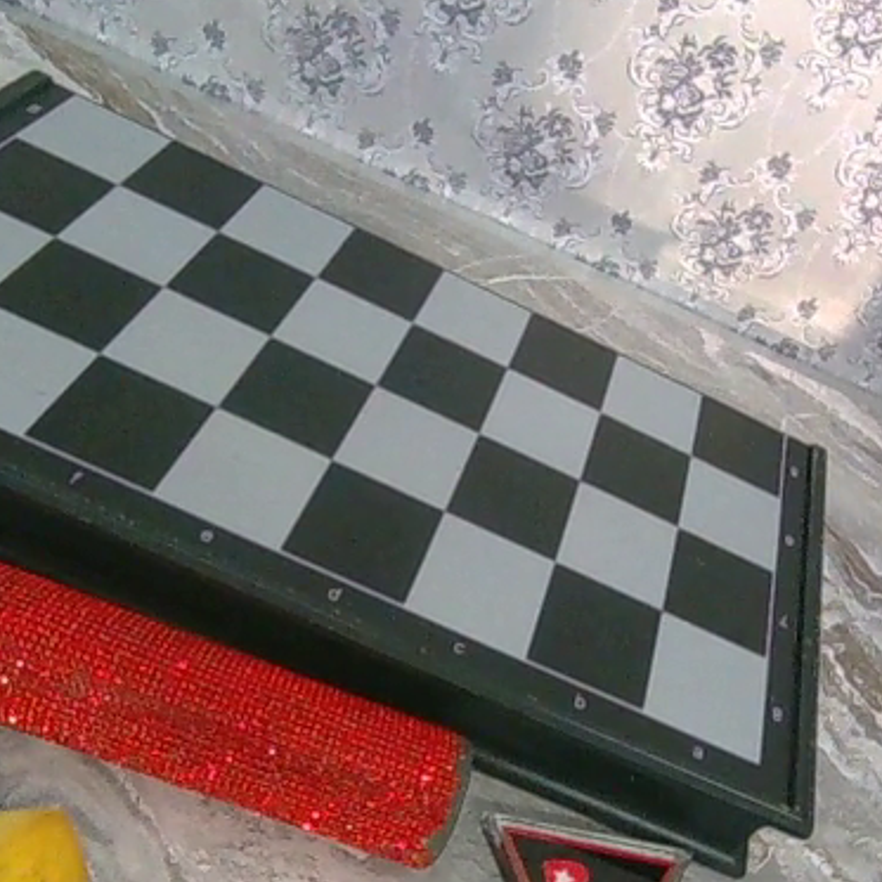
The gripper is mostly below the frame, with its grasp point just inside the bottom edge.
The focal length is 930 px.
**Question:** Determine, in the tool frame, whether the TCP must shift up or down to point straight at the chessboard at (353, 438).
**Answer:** Down.

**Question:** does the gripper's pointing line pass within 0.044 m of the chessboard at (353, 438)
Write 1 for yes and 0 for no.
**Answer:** 0

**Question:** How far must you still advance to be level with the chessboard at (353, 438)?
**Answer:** 8.5 in.

